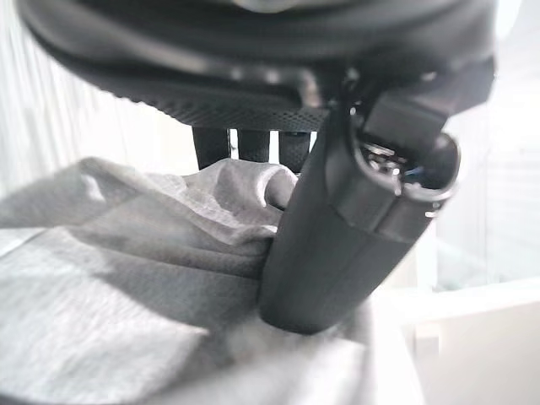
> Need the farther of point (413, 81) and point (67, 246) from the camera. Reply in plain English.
Probably point (67, 246).
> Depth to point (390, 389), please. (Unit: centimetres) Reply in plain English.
Close to 6.4 cm.
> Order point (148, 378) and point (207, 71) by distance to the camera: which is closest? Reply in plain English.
Point (207, 71) is closer.
